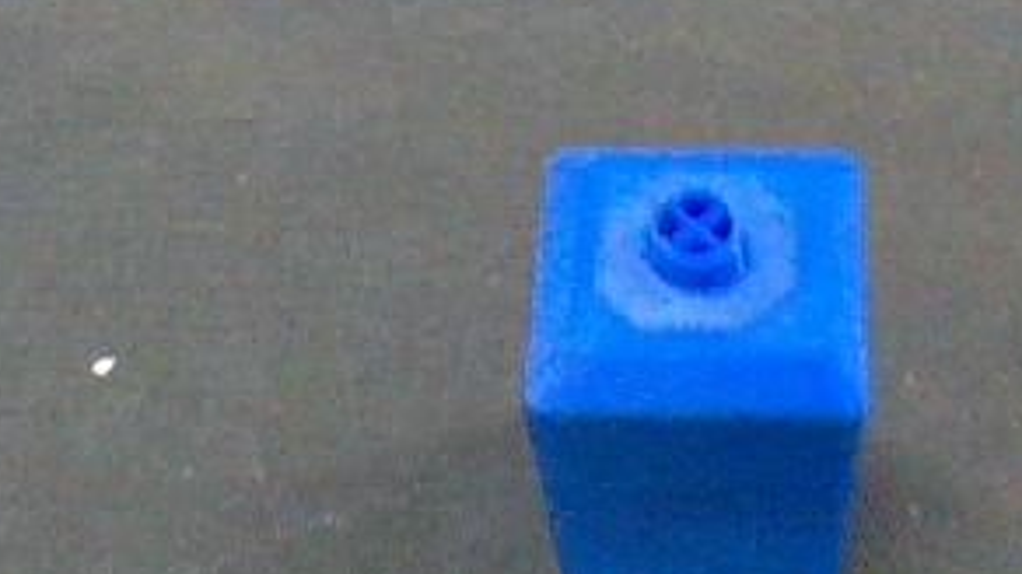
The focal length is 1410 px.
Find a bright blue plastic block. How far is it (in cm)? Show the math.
Position in the image: (698, 306)
Edges: (523, 383), (866, 383)
Apparent size = 866 - 523 = 343 px
Physical size ~ 4.6 cm
Distance = focal length * physical size / apparent size = 1410 * 4.6 / 343 = 18.9 cm
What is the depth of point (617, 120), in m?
0.312
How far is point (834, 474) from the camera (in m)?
0.201
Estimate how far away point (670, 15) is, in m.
0.330
